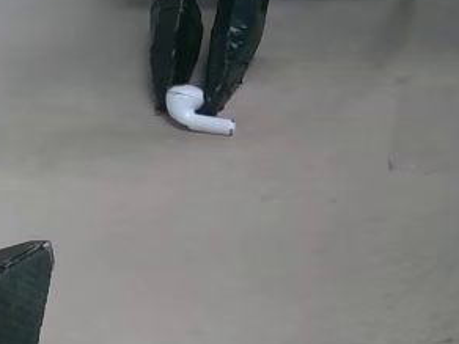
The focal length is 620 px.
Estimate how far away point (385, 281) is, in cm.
20.5
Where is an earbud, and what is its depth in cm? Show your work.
Position in the image: (184, 110)
Endpoints: (170, 88), (216, 134)
Size in the image = √((216 − 170)² + (134 − 88)²) = 65 px
Actual size ≈ 2.6 cm
Distance from the camera = focal length × actual size ÷ size in the image = 620 × 2.6 ÷ 65 = 24.8 cm
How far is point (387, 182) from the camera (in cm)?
23.1
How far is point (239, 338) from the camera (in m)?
0.199
